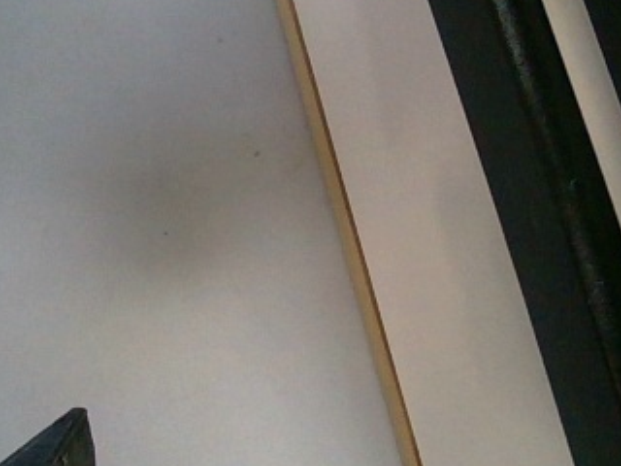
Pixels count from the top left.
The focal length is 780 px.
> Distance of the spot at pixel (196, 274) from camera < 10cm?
No
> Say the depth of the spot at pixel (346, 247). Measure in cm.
Around 24.7cm
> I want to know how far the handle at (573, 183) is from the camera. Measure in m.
Around 0.084m
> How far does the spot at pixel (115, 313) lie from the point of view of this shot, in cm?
Around 22.8cm
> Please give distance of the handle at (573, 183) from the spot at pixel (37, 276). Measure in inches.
Around 7.0in
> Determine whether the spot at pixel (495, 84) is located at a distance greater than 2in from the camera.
Yes
